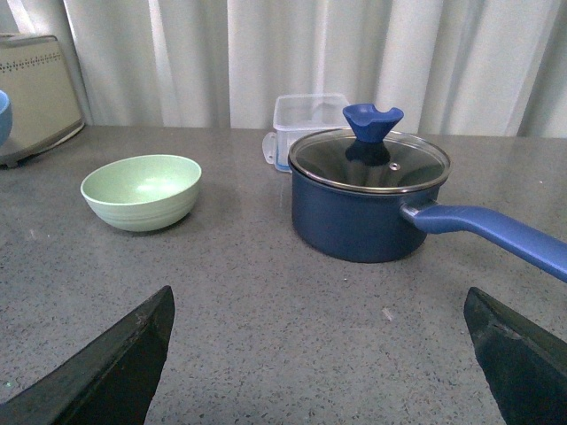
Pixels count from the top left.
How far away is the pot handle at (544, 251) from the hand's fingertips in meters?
0.208

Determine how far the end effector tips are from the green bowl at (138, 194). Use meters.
0.425

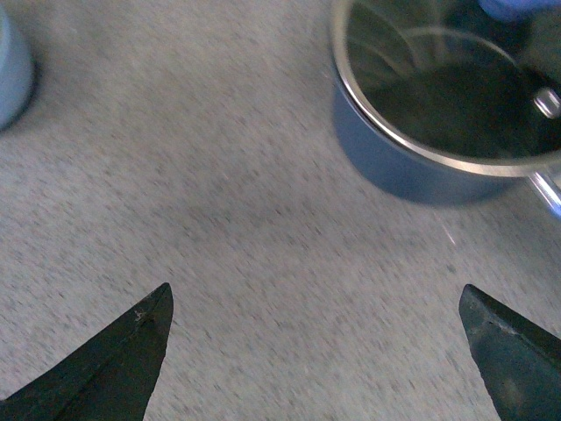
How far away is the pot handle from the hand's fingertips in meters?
0.163

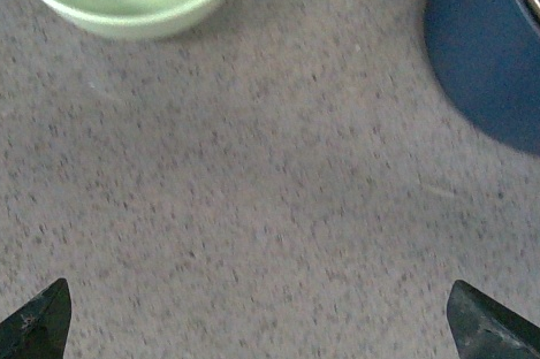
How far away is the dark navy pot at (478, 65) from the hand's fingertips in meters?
0.208

